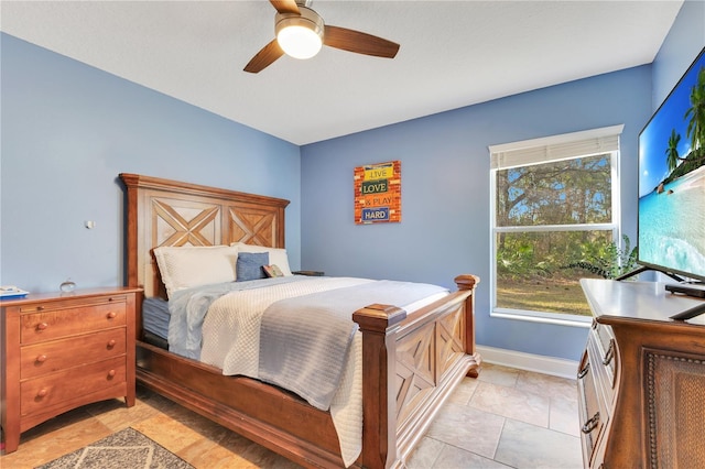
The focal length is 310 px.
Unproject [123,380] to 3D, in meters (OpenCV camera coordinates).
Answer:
(-1.67, 1.07, 2.26)

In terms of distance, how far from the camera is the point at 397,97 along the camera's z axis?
3064 mm

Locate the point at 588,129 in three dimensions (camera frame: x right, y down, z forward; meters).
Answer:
(2.07, -0.92, 2.70)

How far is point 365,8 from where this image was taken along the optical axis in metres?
1.89

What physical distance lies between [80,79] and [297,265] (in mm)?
2997

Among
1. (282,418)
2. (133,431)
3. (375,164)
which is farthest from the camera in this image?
(375,164)

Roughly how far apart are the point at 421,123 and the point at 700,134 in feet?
9.01

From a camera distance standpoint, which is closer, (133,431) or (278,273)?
(133,431)

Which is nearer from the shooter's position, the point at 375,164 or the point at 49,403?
the point at 49,403

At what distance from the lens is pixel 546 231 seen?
9.80ft

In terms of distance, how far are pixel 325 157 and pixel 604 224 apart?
3217mm

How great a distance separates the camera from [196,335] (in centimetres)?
209

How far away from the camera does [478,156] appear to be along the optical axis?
10.5 ft

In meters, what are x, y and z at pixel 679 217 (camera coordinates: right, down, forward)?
(1.20, -0.06, 1.13)

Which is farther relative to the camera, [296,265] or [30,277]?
[296,265]

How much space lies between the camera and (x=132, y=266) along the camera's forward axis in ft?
8.68

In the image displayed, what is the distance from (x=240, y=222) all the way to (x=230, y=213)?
17 centimetres

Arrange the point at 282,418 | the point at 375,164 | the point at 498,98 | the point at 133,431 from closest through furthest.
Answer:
the point at 282,418 < the point at 133,431 < the point at 498,98 < the point at 375,164

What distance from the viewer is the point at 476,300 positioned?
10.4 ft

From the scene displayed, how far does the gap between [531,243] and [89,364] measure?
12.4ft

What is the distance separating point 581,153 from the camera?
275 cm

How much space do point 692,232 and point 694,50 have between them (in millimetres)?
1447

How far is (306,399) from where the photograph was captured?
1538mm
